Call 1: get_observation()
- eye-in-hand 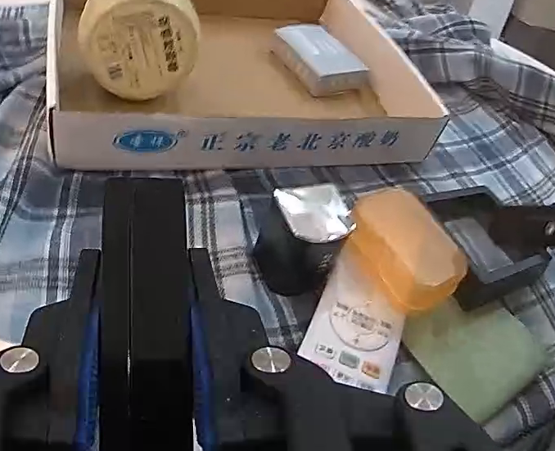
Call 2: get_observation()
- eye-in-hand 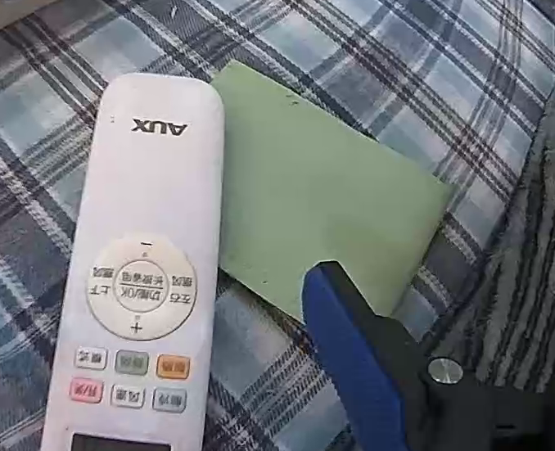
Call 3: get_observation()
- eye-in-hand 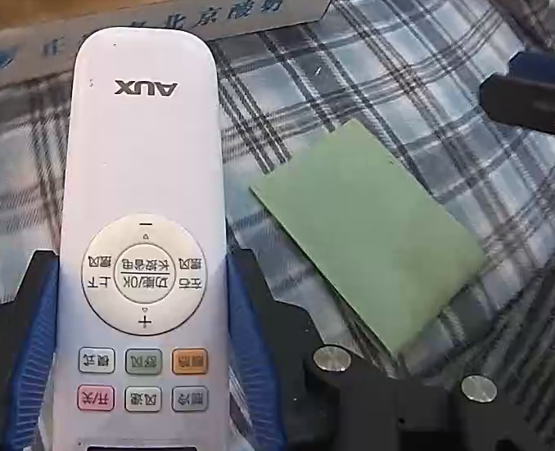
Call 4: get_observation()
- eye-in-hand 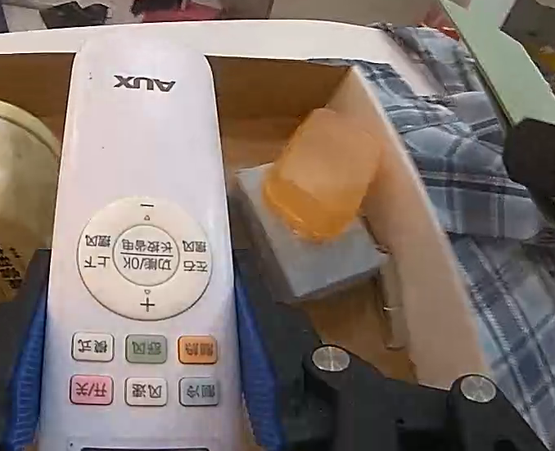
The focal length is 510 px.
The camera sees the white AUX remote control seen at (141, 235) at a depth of 4.2 in.
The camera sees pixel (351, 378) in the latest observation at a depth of 3.2 in.
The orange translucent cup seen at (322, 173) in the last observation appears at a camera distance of 8.2 in.
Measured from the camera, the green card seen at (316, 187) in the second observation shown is 6.5 in away.
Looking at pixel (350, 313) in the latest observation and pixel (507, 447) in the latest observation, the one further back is pixel (350, 313) in the latest observation.
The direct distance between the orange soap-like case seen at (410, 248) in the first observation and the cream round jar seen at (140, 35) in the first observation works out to 7.0 in.
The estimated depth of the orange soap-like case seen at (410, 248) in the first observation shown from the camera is 8.6 in.
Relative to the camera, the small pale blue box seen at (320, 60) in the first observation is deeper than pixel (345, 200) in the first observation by 2.3 in.
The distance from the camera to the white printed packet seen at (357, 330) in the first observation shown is 8.1 in.
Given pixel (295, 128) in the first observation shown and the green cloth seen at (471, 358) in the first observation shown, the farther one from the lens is pixel (295, 128) in the first observation shown.
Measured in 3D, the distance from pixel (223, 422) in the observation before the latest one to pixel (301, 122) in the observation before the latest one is 6.4 in.
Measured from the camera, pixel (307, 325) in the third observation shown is 3.8 in away.
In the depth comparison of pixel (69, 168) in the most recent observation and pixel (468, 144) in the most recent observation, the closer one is pixel (69, 168) in the most recent observation.
